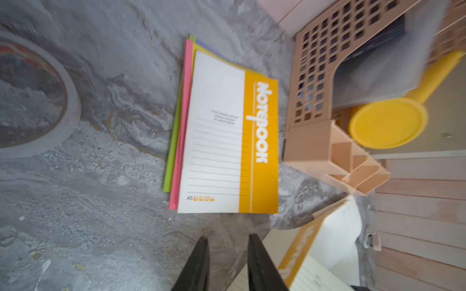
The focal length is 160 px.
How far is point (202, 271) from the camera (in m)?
0.07
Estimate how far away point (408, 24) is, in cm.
23.5
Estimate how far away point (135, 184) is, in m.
0.19
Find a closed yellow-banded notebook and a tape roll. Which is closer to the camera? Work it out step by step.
Closed yellow-banded notebook: at (227, 141), depth ≈ 22.2 cm
Tape roll: at (67, 108), depth ≈ 14.5 cm
Compare the depths: 14.5 < 22.2
Answer: tape roll
